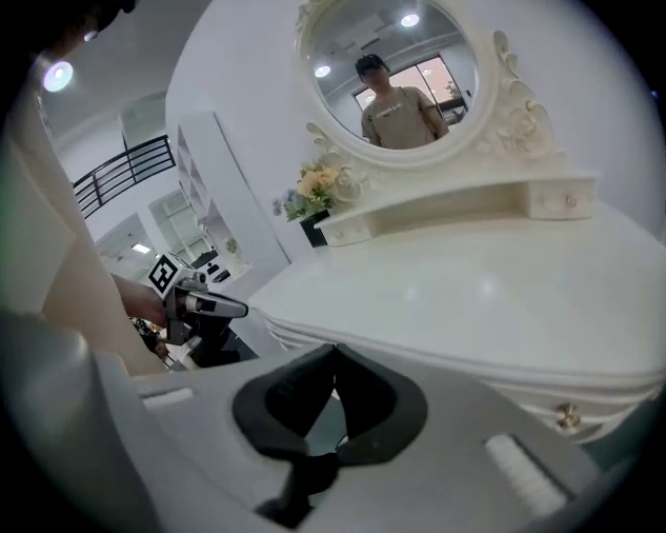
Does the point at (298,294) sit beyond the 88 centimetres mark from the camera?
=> no
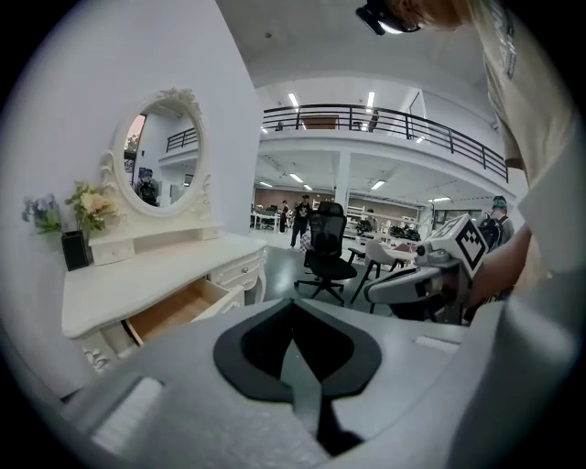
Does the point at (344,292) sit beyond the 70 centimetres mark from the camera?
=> yes
